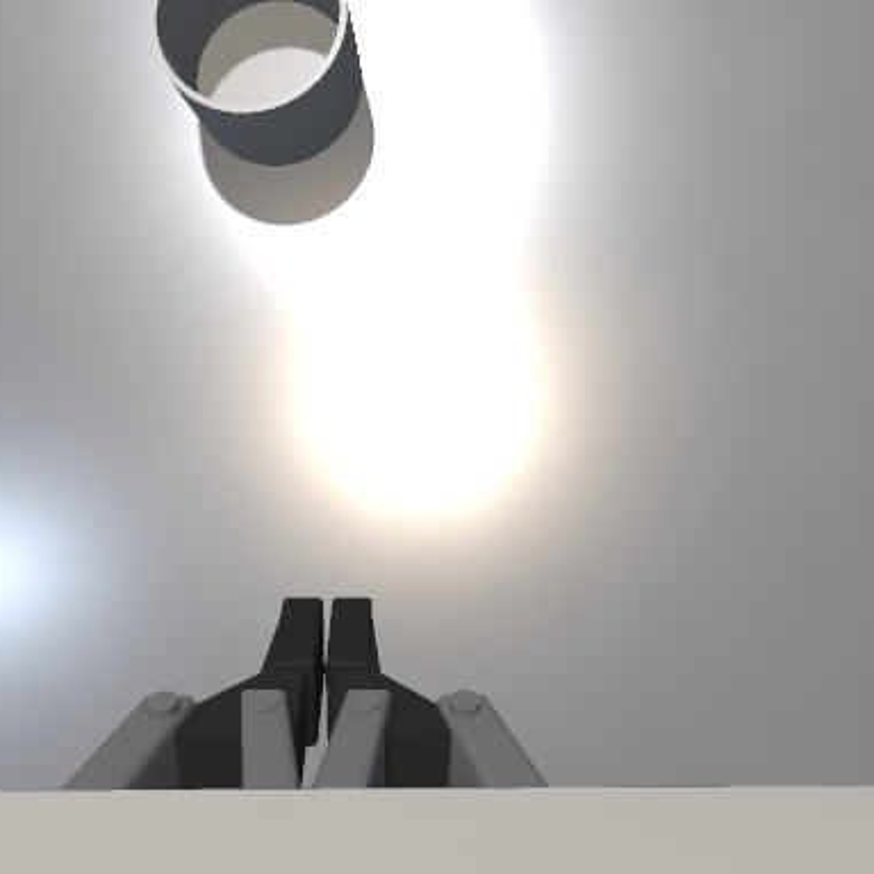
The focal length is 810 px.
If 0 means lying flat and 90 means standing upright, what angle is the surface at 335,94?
89 degrees

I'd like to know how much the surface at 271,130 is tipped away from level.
90 degrees

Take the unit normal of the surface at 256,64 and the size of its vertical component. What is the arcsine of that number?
90 degrees

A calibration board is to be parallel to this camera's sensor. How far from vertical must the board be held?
86 degrees

